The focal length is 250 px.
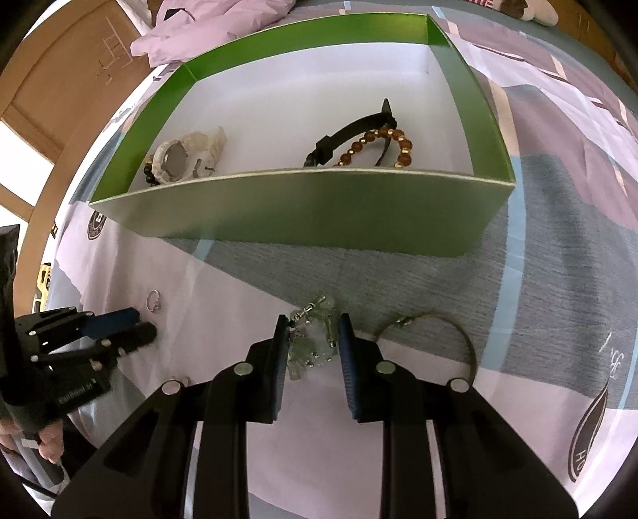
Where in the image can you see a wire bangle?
[459,339]

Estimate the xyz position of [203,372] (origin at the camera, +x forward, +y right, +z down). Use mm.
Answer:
(139, -75, 74)

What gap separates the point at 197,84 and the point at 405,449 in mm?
357

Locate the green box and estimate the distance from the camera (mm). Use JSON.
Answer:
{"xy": [303, 216], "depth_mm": 110}

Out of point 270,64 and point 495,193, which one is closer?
point 495,193

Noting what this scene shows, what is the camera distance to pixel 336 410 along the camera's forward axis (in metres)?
0.11

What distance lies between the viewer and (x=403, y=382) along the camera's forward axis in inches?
2.75

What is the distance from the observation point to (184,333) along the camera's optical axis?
0.15 m

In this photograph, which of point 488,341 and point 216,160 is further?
point 216,160

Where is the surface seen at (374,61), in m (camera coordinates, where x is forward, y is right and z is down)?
(0.179, 0.058, -0.196)

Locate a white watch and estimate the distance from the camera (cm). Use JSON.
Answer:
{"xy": [182, 158], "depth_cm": 19.4}

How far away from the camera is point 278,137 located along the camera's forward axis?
0.617 feet

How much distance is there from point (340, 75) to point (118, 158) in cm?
23.2

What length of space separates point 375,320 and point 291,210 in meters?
0.07

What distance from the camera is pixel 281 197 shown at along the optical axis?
9.6 centimetres

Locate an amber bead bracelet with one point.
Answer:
(404, 159)

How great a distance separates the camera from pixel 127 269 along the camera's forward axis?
0.19m

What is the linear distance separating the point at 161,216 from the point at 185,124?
166mm

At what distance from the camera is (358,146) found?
0.15 metres

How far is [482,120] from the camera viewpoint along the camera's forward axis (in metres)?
0.08

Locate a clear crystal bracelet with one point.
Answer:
[313, 343]

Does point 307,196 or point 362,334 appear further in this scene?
point 362,334

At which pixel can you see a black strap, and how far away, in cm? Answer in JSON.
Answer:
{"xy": [344, 134], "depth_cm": 14.2}
